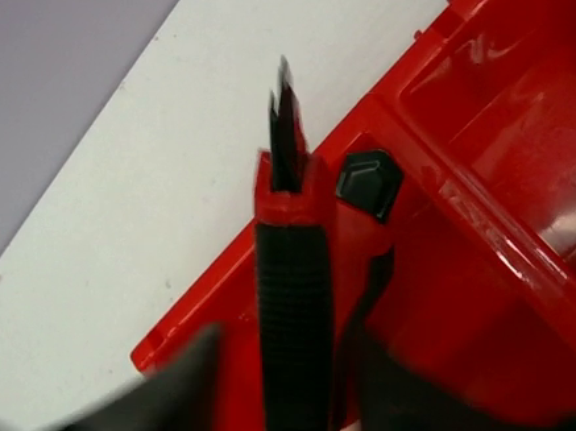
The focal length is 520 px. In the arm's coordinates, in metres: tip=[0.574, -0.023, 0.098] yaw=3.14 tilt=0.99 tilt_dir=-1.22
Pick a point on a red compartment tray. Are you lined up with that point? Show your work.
Red compartment tray: pixel (508, 127)
Where the gripper would land if lowered straight down: (386, 321)
Error right in the picture ≈ 0.055 m
Error up in the picture ≈ 0.083 m
Picture right, in the arm's axes = (cos(yaw), sin(yaw)) = (cos(3.14), sin(3.14)) = (-1.000, 0.002)
Picture up, in the arm's axes = (-sin(yaw), cos(yaw)) = (-0.002, -1.000)
Move = error right × picture right + error up × picture up = 0.055 × (-1.000, 0.002) + 0.083 × (-0.002, -1.000) = (-0.055, -0.083) m
Goal = tip + move = (0.574, -0.023) + (-0.055, -0.083) = (0.519, -0.106) m
Length of the move = √((-0.055)² + (-0.083)²) = 0.100 m
Lined up (within 0.02 m)? 0.100 ≥ 0.02, so no
